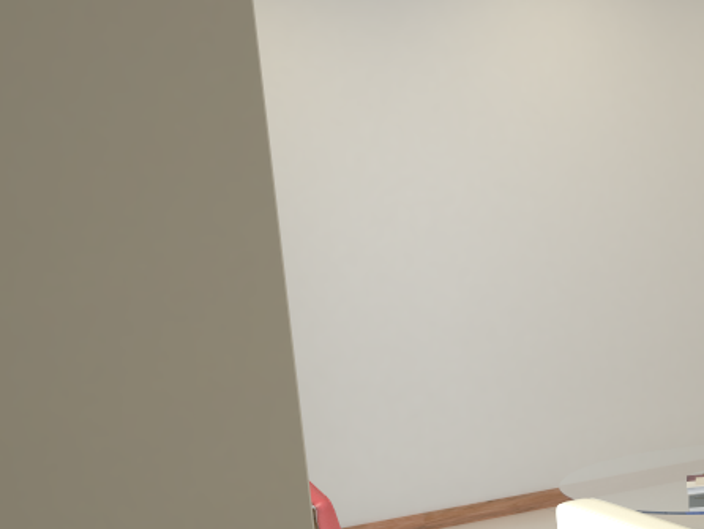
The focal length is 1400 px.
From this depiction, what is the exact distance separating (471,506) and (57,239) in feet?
21.1

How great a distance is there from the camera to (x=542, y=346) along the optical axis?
24.7 ft

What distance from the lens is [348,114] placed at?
726 centimetres

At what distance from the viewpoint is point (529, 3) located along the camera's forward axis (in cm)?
754

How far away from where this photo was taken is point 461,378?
7398mm

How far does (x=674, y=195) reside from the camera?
306 inches

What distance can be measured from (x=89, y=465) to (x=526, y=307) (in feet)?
21.2

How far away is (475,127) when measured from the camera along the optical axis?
7.45 meters

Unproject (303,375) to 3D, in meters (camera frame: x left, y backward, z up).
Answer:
(0.24, -7.17, -0.56)

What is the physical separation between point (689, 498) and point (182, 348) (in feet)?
14.8

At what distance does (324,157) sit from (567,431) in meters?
2.00

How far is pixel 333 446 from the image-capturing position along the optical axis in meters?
7.21

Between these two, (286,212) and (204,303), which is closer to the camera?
(204,303)

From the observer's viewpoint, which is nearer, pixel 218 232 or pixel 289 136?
pixel 218 232

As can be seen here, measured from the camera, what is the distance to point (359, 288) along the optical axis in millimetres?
7257

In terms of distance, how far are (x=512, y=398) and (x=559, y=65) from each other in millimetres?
1836

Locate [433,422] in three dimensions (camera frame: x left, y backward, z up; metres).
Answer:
(-0.43, -7.35, -0.83)

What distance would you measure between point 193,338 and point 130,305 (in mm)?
58

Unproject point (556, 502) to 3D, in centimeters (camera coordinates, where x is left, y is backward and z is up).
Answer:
(-111, -752, -130)

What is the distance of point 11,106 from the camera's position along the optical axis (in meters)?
1.13

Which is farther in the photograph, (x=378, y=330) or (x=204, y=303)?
(x=378, y=330)
